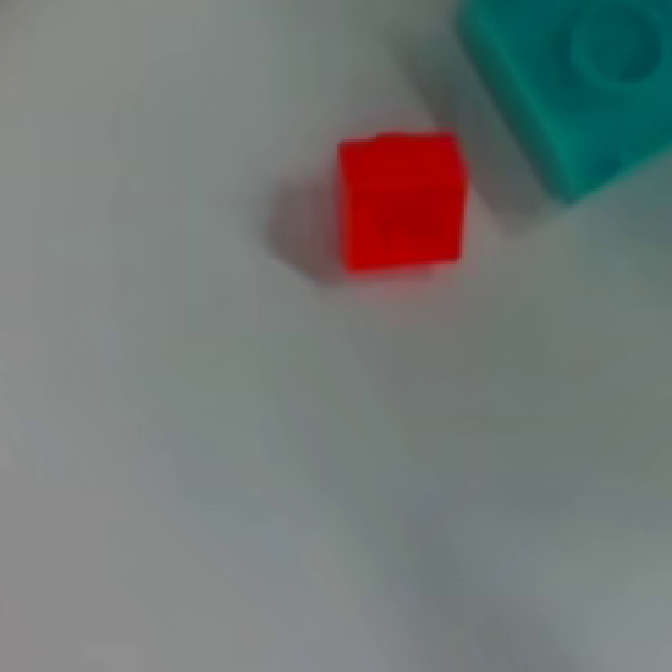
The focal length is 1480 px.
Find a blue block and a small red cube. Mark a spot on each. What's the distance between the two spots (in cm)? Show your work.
Blue block: at (609, 42), depth ≈ 20.0 cm
Small red cube: at (404, 182), depth ≈ 18.8 cm
Gap across the image ≈ 3.4 cm
Depth gap = 20.0 − 18.8 = 1.2 cm
Distance = √(gap across the image² + depth gap²) = √(3.4² + 1.2²) = 3.6 cm
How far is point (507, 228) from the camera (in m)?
0.20
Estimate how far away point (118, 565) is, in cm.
19.3
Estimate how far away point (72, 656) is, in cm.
19.1
